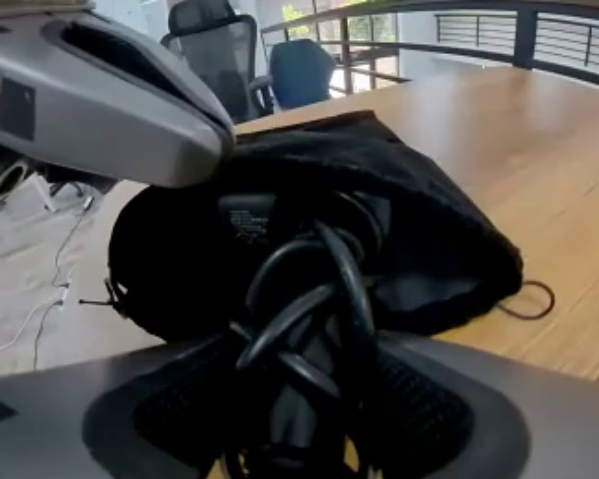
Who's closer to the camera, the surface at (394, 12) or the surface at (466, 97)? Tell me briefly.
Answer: The surface at (466, 97), I think.
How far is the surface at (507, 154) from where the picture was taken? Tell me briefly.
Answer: Roughly 26 cm.
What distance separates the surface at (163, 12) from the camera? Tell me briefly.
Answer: Its depth is about 236 cm.
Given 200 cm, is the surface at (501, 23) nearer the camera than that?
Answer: no
